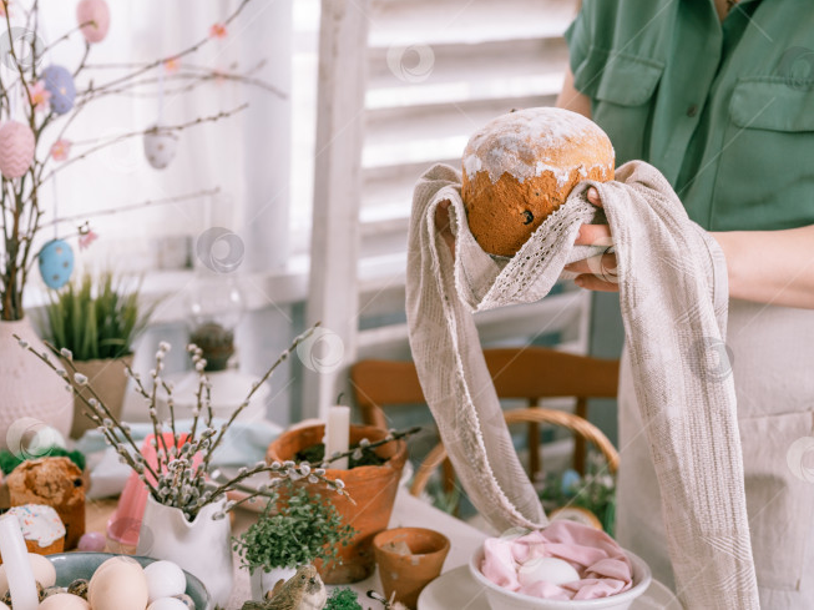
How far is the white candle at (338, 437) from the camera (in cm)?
110.8
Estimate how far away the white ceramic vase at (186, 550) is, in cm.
93.8
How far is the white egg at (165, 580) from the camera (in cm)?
85.6
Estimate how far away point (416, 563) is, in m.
1.018
